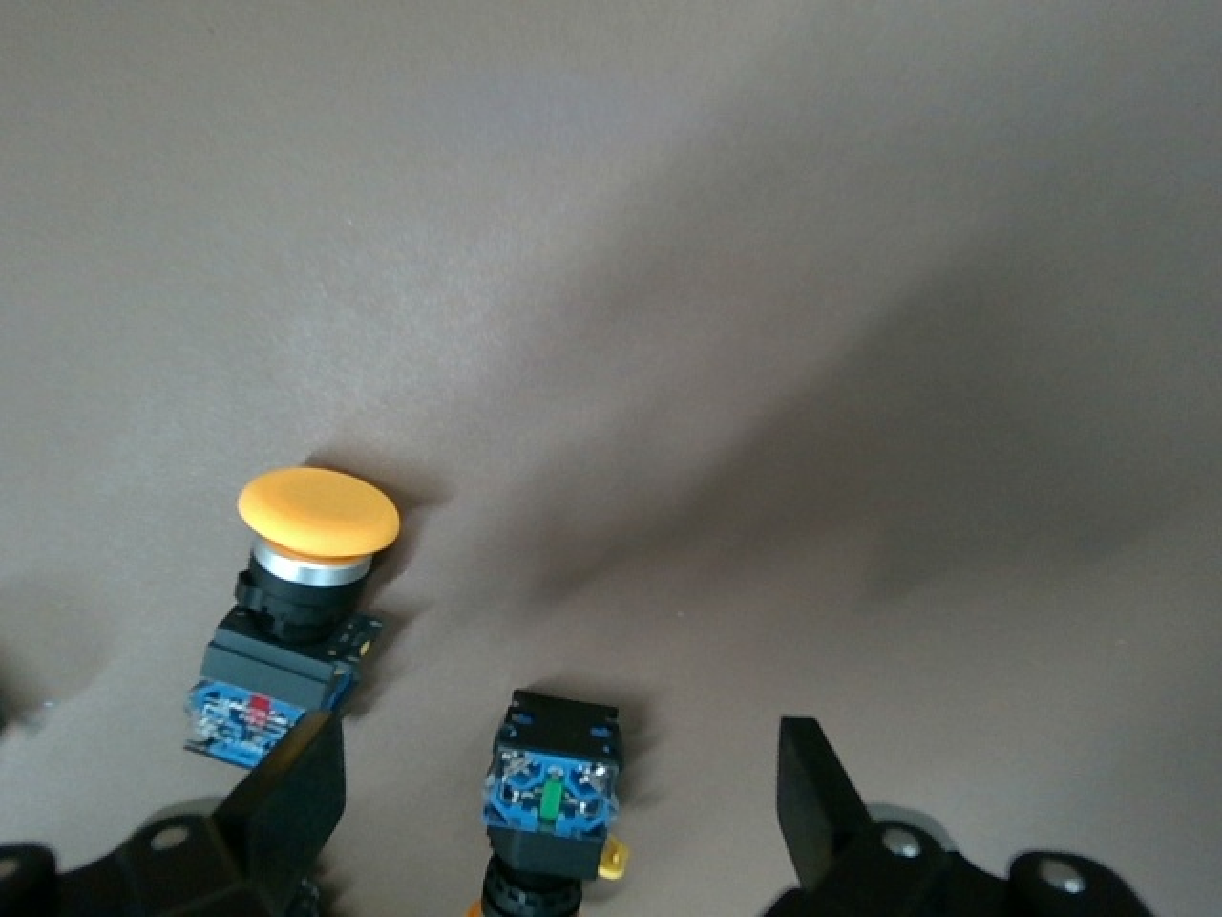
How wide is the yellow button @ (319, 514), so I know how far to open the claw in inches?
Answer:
1.4
